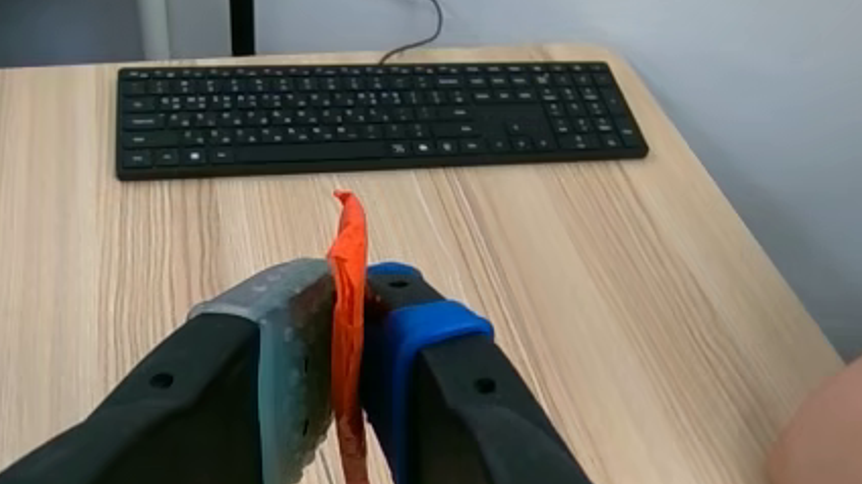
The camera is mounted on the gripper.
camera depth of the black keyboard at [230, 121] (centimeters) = 60.4
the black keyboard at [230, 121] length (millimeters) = 414
